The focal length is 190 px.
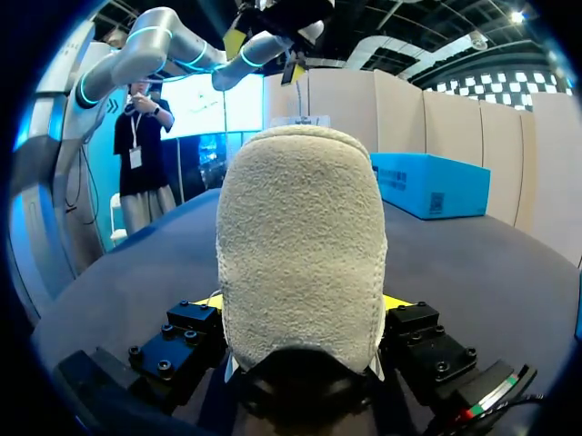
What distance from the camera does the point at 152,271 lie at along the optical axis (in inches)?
7.32

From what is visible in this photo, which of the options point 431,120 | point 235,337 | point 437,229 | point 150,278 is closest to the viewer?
point 235,337

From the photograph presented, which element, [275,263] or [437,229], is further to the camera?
[437,229]

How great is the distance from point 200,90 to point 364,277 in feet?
6.549

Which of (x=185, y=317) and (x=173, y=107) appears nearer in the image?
(x=185, y=317)

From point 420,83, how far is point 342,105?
12.224 ft

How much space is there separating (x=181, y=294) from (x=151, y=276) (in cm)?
6.9

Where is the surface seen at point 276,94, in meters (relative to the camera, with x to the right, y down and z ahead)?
(-0.281, -1.343, 1.641)

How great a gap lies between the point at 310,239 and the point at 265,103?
82.16 inches

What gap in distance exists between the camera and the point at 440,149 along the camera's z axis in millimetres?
1675

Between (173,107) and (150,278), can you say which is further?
(173,107)

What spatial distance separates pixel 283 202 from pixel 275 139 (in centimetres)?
2.5

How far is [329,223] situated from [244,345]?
0.058 metres

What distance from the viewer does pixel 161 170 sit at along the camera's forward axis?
3.084 ft

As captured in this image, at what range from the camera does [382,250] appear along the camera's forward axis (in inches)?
2.72

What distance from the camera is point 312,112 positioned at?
1.653 metres

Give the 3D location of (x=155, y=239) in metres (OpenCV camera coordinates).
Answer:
(-0.280, 0.030, 0.282)

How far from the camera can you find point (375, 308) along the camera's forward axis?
64 mm

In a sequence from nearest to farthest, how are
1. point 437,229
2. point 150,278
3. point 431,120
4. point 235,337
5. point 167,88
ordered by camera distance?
point 235,337 < point 150,278 < point 437,229 < point 167,88 < point 431,120

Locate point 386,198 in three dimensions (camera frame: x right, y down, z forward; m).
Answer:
(0.235, -0.072, 0.511)

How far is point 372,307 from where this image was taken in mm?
64

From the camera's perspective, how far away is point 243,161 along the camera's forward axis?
0.068 m

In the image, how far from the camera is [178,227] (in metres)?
0.341
